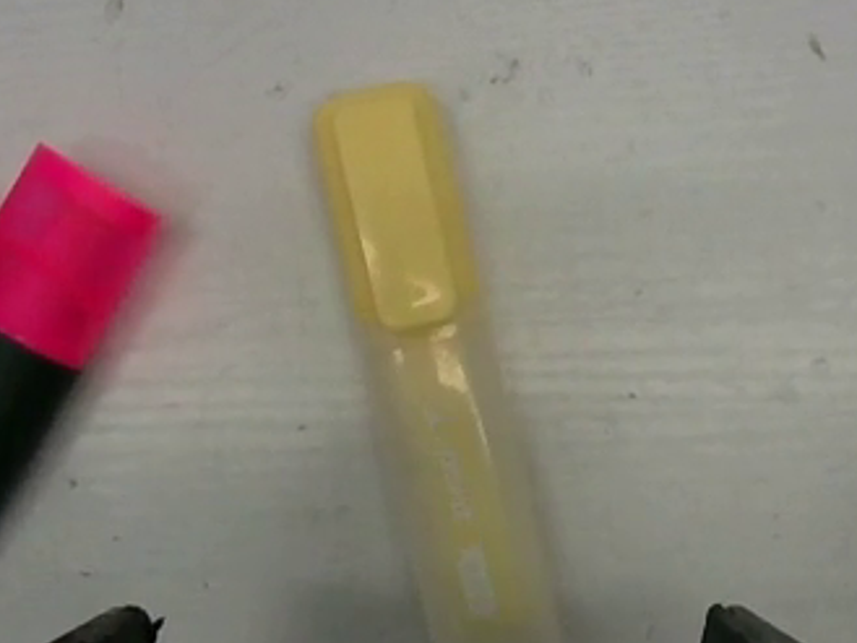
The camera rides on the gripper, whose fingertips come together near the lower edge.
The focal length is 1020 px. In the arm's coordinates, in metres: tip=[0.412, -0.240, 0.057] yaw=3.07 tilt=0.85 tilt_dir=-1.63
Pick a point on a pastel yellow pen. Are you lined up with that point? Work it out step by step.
Pastel yellow pen: at (459, 472)
Spot straight below the gripper: (450, 604)
Offset right in the image ~ 0.001 m
Offset up in the image ~ 0.024 m
Image right, in the arm's axes = (cos(yaw), sin(yaw)) = (cos(3.07), sin(3.07)) = (-0.997, 0.072)
Image up, in the arm's axes = (-sin(yaw), cos(yaw)) = (-0.072, -0.997)
Move = offset right * image right + offset up * image up = 0.001 * (-0.997, 0.072) + 0.024 * (-0.072, -0.997) = (-0.003, -0.024) m
Target = tip + move = (0.412, -0.240) + (-0.003, -0.024) = (0.409, -0.264) m
Distance to move = sqrt((-0.003)**2 + (-0.024)**2) = 0.024 m
Lined up (within 0.02 m)? 0.024 >= 0.02, so no
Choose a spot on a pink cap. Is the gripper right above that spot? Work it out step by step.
Pink cap: at (53, 264)
Spot straight below the gripper: (450, 604)
Offset right in the image ~ -0.069 m
Offset up in the image ~ 0.060 m
Image right, in the arm's axes = (cos(yaw), sin(yaw)) = (cos(3.07), sin(3.07)) = (-0.997, 0.072)
Image up, in the arm's axes = (-sin(yaw), cos(yaw)) = (-0.072, -0.997)
Move = offset right * image right + offset up * image up = -0.069 * (-0.997, 0.072) + 0.060 * (-0.072, -0.997) = (0.064, -0.065) m
Target = tip + move = (0.412, -0.240) + (0.064, -0.065) = (0.476, -0.305) m
Distance to move = sqrt(0.064**2 + (-0.065)**2) = 0.091 m
Lined up (within 0.02 m)? 0.091 >= 0.02, so no
